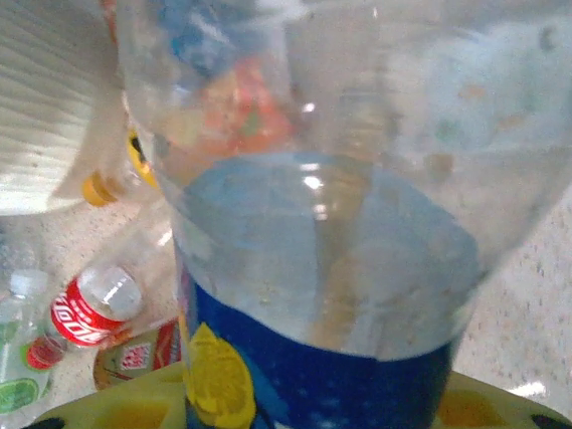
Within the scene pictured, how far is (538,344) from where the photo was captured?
0.24 meters

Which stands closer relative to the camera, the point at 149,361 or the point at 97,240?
the point at 149,361

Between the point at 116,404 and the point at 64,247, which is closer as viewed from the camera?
the point at 116,404

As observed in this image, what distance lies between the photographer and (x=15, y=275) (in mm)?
391

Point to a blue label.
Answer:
[316, 386]

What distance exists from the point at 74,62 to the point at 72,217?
0.17 metres

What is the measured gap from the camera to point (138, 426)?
0.230ft

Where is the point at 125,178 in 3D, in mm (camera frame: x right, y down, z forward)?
(-132, -30, 323)

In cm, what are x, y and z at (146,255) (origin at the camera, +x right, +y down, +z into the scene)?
(-12.4, 3.7, 34.7)

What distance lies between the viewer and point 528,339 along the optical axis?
0.24 m

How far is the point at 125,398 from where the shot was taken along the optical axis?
0.07 meters

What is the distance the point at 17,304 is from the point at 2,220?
0.14 metres

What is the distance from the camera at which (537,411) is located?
0.06 metres

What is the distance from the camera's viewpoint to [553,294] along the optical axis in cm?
24.0

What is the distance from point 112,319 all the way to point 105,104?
19.3 centimetres

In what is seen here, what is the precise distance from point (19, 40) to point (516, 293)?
0.39 meters

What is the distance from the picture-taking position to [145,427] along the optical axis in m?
0.07

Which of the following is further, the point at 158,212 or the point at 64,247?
the point at 64,247
